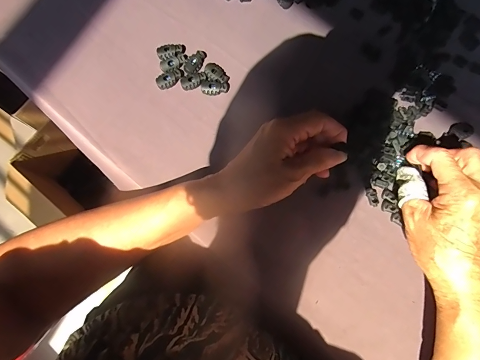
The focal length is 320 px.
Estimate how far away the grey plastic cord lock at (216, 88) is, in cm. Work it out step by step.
Opposite edges: (200, 86), (229, 87)
Actual size: about 3.3 cm
Size in pixels = sqrt((229 - 200)^2 + (87 - 86)^2) = 29 px
Distance from the camera = focal length * actual size / size in pixels = 320 * 3.3 / 29 = 36.4 cm
